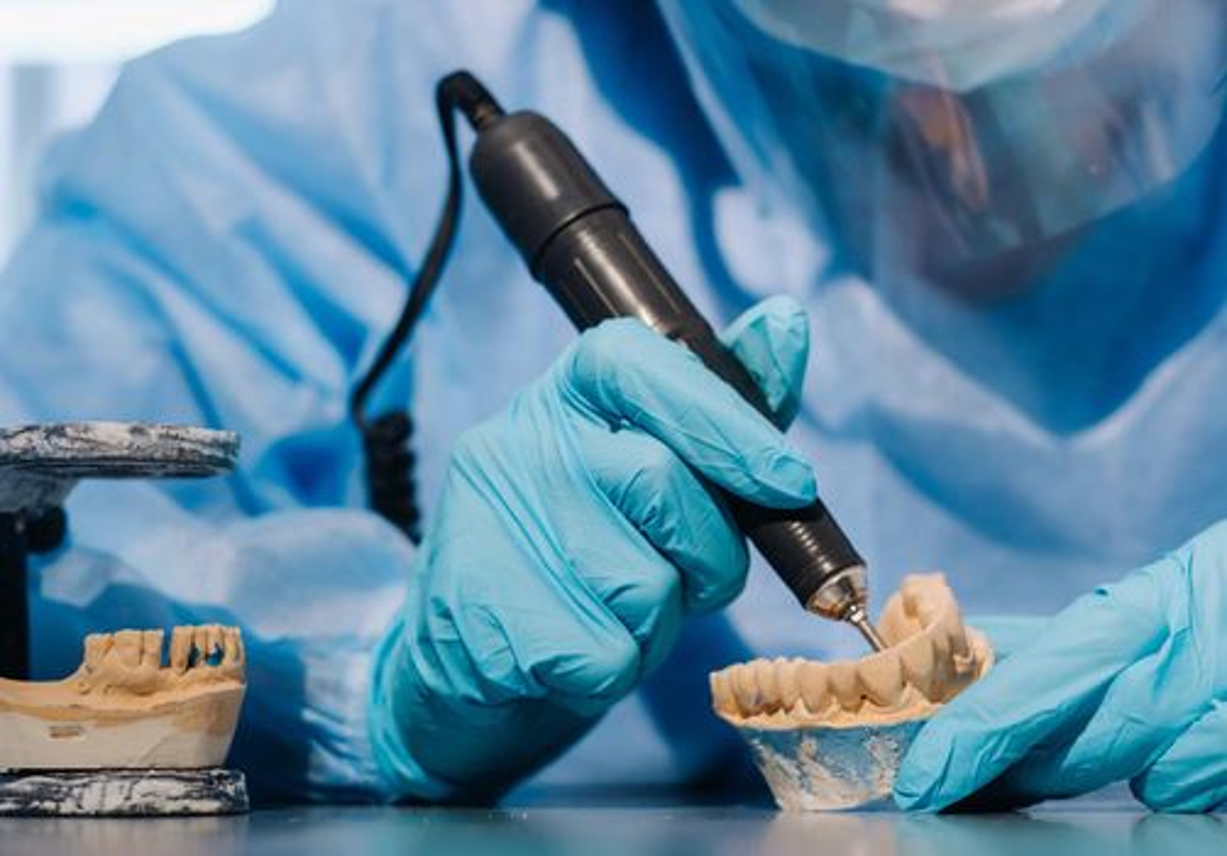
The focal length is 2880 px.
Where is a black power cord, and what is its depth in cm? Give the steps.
Position in the image: (399, 424)
Edges: (380, 512), (468, 77)
Apparent span = sqrt((468 - 380)**2 + (512 - 77)**2) = 444 px
Real span ~ 13.7 cm
Distance from the camera = focal length * real span / apparent span = 2880 * 13.7 / 444 = 88.9 cm
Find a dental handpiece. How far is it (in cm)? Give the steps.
Position in the image: (641, 289)
Edges: (460, 74), (881, 646)
Apparent span = sqrt((881 - 460)**2 + (646 - 74)**2) = 710 px
Real span ~ 18.0 cm
Distance from the camera = focal length * real span / apparent span = 2880 * 18.0 / 710 = 73.0 cm
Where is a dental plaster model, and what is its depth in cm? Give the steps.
Position in the image: (854, 703)
Edges: (758, 764), (974, 629)
Apparent span = sqrt((974 - 758)**2 + (764 - 629)**2) = 255 px
Real span ~ 5.9 cm
Distance from the camera = focal length * real span / apparent span = 2880 * 5.9 / 255 = 66.6 cm
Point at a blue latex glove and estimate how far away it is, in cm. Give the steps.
Position in the image: (578, 549)
Edges: (392, 778), (783, 299)
Apparent span = sqrt((783 - 392)**2 + (778 - 299)**2) = 618 px
Real span ~ 15.5 cm
Distance from the camera = focal length * real span / apparent span = 2880 * 15.5 / 618 = 72.2 cm
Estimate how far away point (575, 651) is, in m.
0.708
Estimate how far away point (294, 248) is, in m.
0.918
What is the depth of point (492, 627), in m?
0.720
